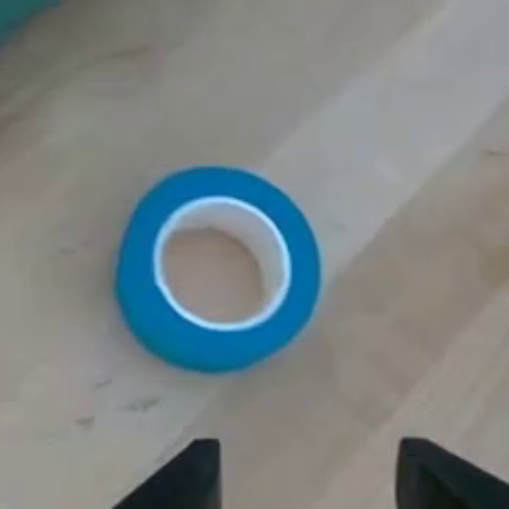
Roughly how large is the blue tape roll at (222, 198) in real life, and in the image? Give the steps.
Physical size ≈ 6.3 cm
Opposite edges: (218, 167), (218, 371)
Size in the image = 371 - 167 = 204 px
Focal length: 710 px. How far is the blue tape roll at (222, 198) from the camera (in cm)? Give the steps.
Depth = focal length · physical size / size in the image = 710 · 6.3 / 204 = 21.9 cm
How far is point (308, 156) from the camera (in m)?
0.257
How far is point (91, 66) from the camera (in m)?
0.243
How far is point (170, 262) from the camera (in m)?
0.237
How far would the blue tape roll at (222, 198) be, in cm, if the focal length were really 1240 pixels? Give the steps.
Depth = focal length · physical size / size in the image = 1240 · 6.3 / 204 = 38.3 cm
